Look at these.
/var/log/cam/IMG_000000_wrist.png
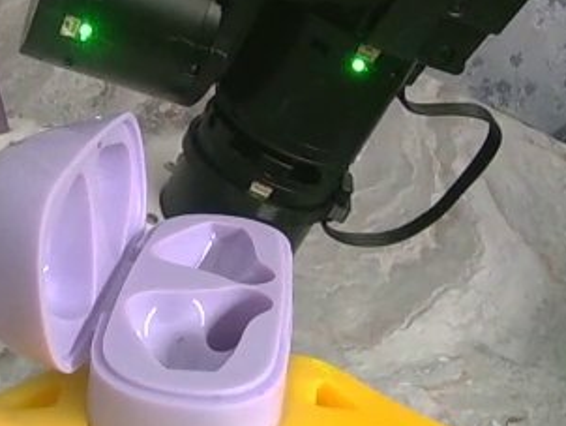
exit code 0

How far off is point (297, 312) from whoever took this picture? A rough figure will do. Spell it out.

forty-two centimetres

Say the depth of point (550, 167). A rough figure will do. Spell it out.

sixty-two centimetres

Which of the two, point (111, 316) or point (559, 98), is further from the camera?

point (559, 98)

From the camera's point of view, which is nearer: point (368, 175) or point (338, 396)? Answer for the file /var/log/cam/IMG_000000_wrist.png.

point (338, 396)

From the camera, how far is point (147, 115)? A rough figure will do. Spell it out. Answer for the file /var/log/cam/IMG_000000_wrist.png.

forty-eight centimetres

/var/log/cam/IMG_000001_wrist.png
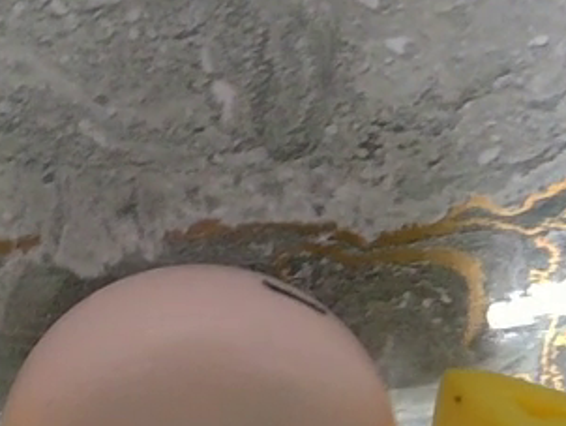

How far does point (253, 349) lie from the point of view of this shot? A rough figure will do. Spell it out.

eight centimetres

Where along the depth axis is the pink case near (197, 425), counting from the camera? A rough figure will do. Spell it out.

eight centimetres

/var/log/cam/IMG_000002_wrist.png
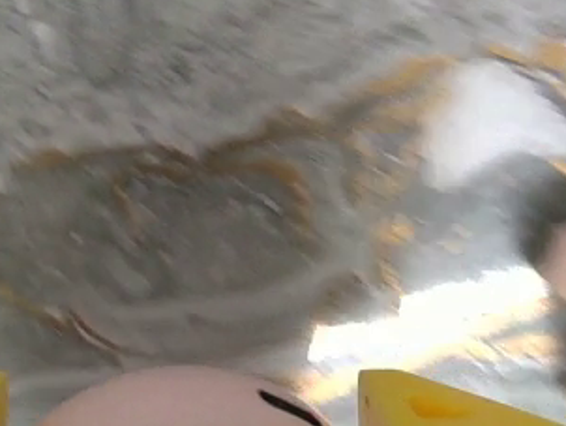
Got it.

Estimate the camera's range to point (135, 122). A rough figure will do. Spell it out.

ten centimetres

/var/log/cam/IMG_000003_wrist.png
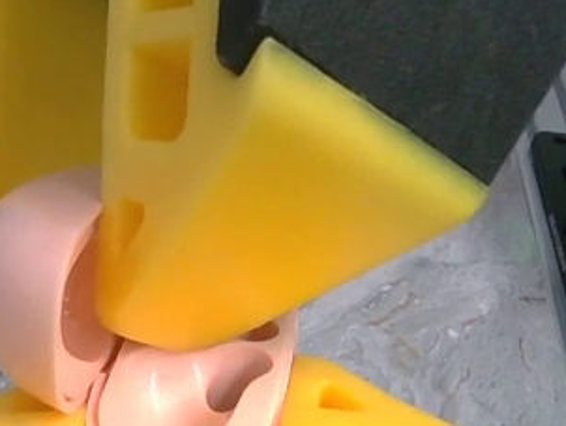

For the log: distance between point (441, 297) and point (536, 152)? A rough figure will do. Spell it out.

fifteen centimetres

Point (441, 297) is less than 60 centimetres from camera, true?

yes

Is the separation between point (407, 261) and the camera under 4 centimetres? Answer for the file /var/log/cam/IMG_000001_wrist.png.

no

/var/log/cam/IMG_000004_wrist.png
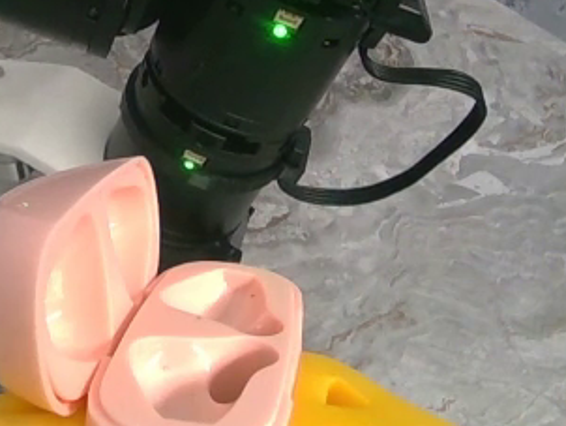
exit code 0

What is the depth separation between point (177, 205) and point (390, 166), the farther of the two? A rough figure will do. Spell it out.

twenty-three centimetres

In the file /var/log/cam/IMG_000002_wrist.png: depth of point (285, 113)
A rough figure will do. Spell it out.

eleven centimetres

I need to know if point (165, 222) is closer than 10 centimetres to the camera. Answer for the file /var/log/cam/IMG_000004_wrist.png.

no

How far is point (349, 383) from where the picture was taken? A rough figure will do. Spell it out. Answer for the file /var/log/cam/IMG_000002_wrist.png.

twelve centimetres

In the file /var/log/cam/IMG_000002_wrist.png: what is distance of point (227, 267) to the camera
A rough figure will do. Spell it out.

eleven centimetres

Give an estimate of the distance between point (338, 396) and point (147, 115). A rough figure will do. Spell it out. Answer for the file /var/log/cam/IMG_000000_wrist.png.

forty-two centimetres

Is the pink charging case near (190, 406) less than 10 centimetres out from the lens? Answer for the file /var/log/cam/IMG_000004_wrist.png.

yes

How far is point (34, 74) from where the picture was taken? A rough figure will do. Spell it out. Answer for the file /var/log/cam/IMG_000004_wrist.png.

twenty-seven centimetres

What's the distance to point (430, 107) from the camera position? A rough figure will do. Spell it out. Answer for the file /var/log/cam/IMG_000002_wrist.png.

eleven centimetres

